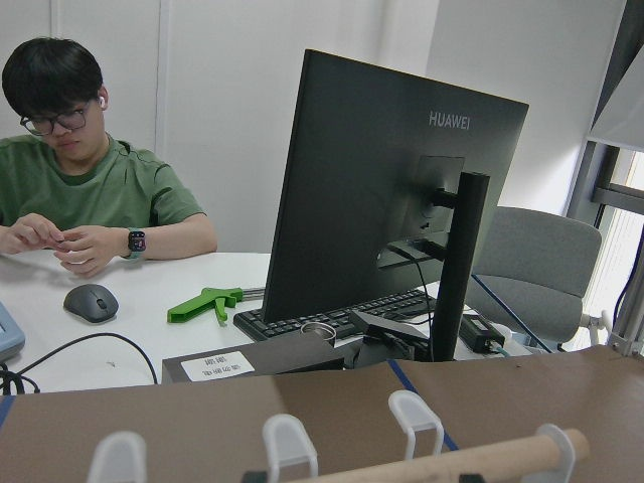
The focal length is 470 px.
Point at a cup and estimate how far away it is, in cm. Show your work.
Location: (323, 329)
Endpoints: (304, 324), (335, 337)
Span in pixels = sqrt((335 - 304)**2 + (337 - 324)**2) = 34 px
Actual span ~ 5.5 cm
Distance from the camera = focal length * actual span / span in pixels = 470 * 5.5 / 34 = 76.0 cm
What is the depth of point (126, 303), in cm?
84.9
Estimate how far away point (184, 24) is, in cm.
206.5
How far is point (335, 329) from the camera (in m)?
0.82
